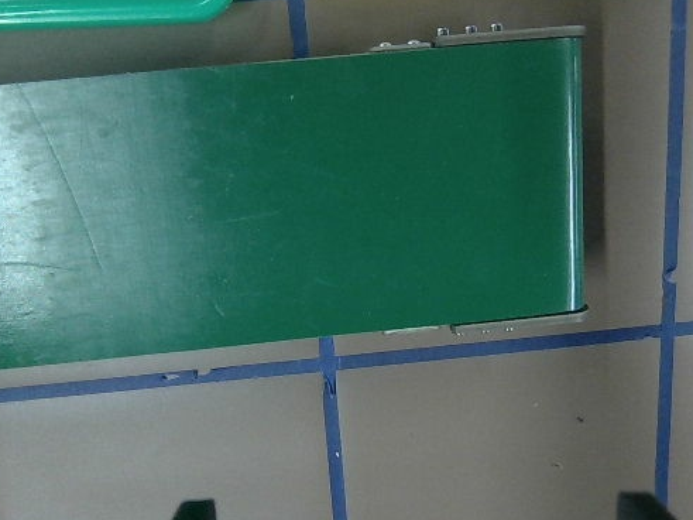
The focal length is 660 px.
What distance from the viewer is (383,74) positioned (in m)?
0.342

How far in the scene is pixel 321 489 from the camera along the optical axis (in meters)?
0.469

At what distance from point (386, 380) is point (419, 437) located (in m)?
0.050

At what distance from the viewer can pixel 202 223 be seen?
0.355 m

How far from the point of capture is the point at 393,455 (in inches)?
18.32

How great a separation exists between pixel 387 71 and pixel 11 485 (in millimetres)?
378

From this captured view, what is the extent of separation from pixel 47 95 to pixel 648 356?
413mm

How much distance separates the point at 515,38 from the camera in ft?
1.115

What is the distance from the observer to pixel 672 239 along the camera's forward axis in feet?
1.438

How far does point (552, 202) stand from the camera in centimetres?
35.9

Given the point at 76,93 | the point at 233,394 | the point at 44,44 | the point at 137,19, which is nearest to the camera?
the point at 76,93

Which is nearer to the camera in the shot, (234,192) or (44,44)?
(234,192)

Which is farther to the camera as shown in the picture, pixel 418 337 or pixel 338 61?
pixel 418 337

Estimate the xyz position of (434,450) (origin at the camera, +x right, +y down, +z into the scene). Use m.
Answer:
(0.063, 0.136, 0.466)

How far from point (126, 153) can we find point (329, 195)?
10.8cm

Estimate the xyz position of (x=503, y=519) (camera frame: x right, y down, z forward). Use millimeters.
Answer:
(116, 193, 481)

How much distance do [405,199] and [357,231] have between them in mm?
31

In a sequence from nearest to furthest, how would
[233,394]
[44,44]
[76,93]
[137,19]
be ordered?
[76,93] → [137,19] → [44,44] → [233,394]

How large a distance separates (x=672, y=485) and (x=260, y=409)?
1.022 ft

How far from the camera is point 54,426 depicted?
45.0 cm

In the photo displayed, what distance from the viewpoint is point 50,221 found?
0.352 meters

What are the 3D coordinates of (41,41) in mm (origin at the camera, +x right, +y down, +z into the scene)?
(-181, -129, 397)
